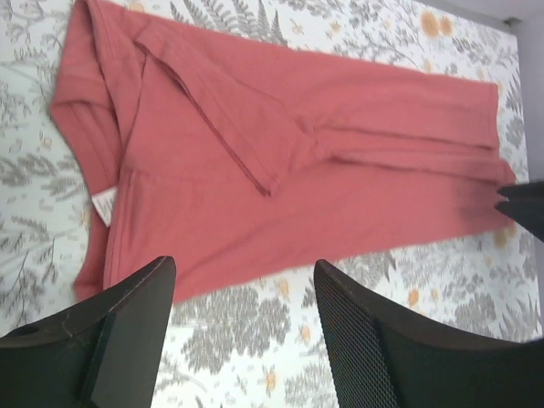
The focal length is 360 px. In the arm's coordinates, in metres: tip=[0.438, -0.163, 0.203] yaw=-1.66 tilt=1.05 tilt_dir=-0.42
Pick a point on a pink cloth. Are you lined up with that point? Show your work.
Pink cloth: at (258, 159)
Spot straight below the gripper: (138, 259)
Offset right in the image ≈ 0.112 m
Offset up in the image ≈ 0.099 m
Image right, in the arm's axes = (cos(yaw), sin(yaw)) = (cos(-1.66), sin(-1.66)) = (-0.089, -0.996)
Image up, in the arm's axes = (-sin(yaw), cos(yaw)) = (0.996, -0.089)
Move = offset right * image right + offset up * image up = 0.112 * (-0.089, -0.996) + 0.099 * (0.996, -0.089) = (0.089, -0.120) m
Target = tip + move = (0.438, -0.163) + (0.089, -0.120) = (0.527, -0.283) m
Distance to move = sqrt(0.089^2 + (-0.120)^2) = 0.149 m
Lined up (within 0.02 m)? 0.149 >= 0.02, so no
